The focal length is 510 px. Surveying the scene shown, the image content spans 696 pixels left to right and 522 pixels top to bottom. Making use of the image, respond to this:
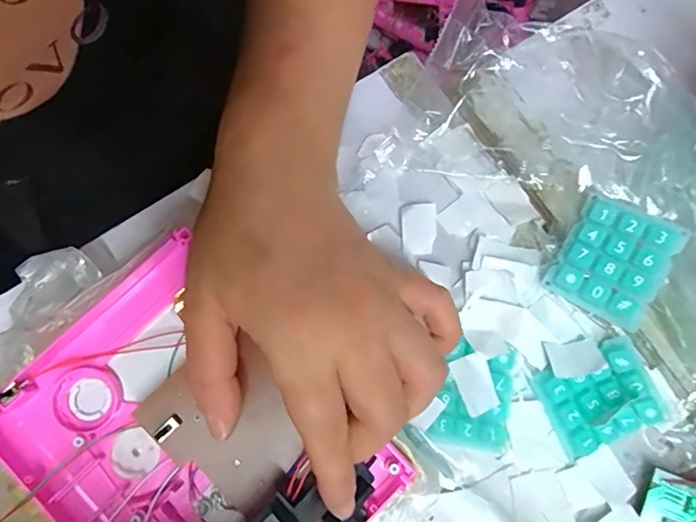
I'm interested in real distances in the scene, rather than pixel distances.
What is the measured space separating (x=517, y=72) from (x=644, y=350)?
17.2 cm

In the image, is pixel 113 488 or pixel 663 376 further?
pixel 663 376

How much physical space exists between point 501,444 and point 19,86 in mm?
287

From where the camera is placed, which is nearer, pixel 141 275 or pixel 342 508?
pixel 342 508

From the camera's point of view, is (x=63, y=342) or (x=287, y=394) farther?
(x=63, y=342)

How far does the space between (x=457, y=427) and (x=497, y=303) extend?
2.79 inches

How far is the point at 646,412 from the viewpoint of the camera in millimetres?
275

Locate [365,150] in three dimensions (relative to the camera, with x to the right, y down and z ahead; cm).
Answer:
(1.0, -6.8, 31.0)

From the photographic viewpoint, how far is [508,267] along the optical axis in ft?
0.94

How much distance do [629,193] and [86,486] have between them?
31.4 centimetres

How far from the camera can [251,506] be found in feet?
0.76

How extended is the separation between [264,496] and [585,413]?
17.3cm

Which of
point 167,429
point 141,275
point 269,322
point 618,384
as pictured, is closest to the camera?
point 269,322

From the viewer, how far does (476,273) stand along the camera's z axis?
28.7 cm

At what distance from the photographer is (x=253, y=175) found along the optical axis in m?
0.21

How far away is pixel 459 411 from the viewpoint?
269 millimetres

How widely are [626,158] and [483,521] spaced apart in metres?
0.20

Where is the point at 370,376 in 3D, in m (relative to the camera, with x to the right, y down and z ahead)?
(0.009, 0.046, 0.201)

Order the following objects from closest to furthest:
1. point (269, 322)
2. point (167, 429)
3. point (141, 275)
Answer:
point (269, 322) → point (167, 429) → point (141, 275)

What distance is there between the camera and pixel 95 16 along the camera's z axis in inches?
8.12

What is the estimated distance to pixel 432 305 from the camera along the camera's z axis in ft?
0.75

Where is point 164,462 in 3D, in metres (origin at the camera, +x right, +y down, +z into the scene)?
(-0.089, 0.098, 0.240)

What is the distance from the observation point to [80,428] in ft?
0.78
